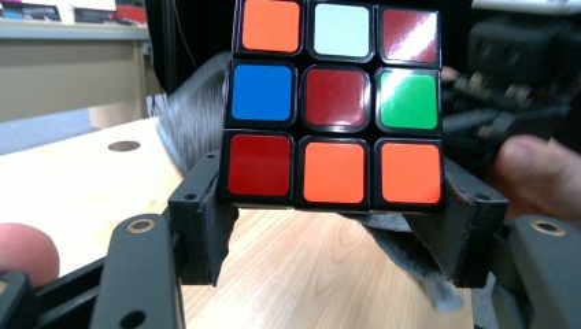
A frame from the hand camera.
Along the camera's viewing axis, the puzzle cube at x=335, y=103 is 8.5 cm out.
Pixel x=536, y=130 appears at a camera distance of 15.8 cm.
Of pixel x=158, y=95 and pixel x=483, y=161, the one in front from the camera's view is pixel x=483, y=161.
